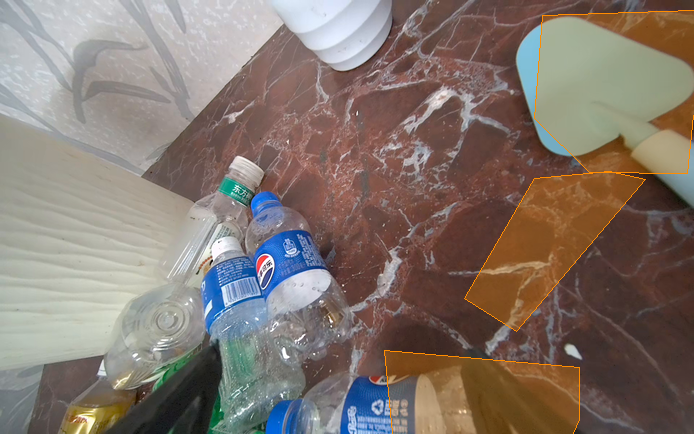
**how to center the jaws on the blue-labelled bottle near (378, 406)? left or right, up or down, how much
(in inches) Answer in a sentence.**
To face the blue-labelled bottle near (378, 406) head-on, the hand should translate 0.9 in to the right and 2.1 in down.

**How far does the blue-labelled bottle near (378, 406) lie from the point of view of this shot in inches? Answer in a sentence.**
The camera is separated from the blue-labelled bottle near (378, 406) by 5.0 in.

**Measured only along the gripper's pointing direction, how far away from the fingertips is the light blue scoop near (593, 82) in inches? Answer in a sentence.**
The approach-axis offset between the TCP and the light blue scoop near (593, 82) is 4.5 in.

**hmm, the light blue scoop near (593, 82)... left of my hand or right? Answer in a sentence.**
Relative to my fingers, the light blue scoop near (593, 82) is on my right.

